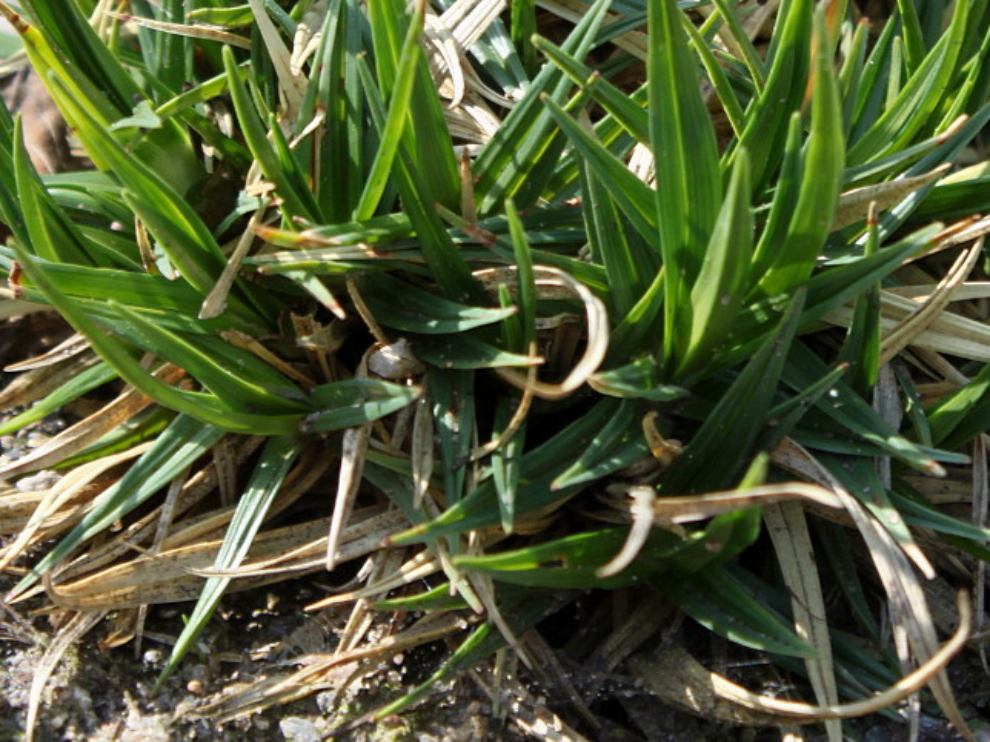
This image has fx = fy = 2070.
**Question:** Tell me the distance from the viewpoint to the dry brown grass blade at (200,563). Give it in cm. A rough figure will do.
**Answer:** 21 cm

